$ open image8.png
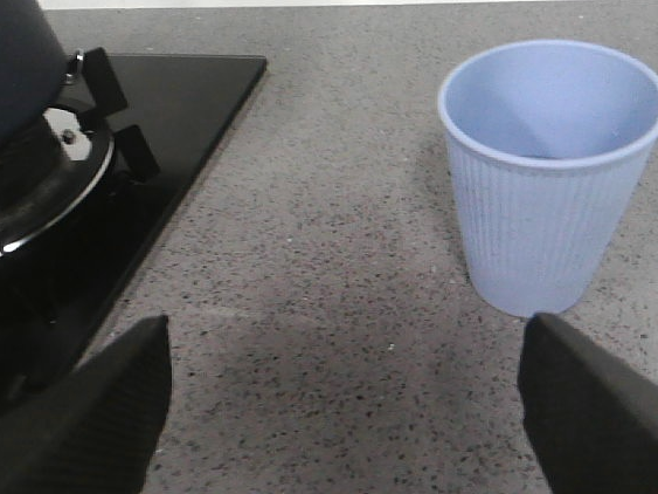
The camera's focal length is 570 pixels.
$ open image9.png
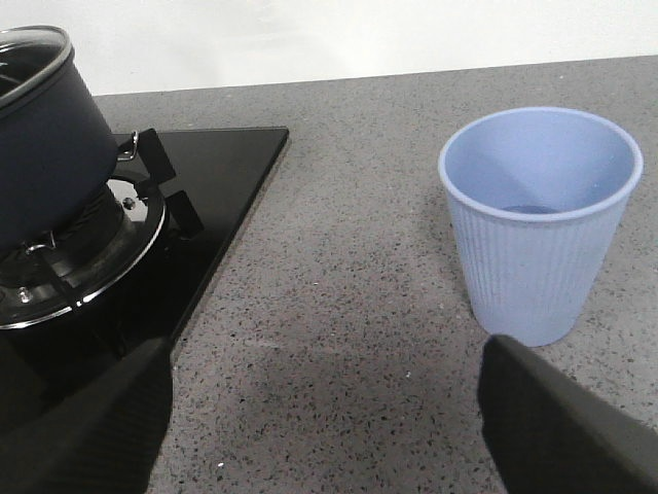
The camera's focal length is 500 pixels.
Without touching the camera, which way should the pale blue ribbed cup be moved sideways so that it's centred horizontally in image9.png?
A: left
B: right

A

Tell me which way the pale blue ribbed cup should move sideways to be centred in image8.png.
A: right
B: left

B

